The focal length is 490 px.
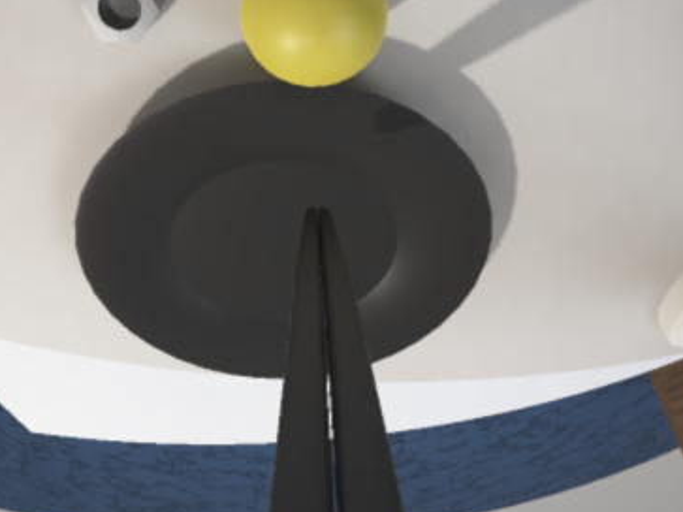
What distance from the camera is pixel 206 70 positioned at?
0.133m

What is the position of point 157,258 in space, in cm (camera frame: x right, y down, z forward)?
(-6.9, 0.3, 17.8)

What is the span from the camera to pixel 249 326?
0.215 m

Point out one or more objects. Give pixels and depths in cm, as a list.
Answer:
- plate (236, 213): 16.9 cm
- nut (106, 14): 11.1 cm
- ball (313, 14): 9.2 cm

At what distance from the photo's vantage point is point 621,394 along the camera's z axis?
7.868 ft

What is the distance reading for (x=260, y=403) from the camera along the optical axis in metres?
0.289

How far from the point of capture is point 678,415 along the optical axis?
1.455m

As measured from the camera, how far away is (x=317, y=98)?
130 millimetres

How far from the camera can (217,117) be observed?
0.131 metres

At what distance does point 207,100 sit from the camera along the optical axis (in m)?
0.125

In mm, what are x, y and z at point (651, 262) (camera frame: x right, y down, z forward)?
(168, 12, 234)
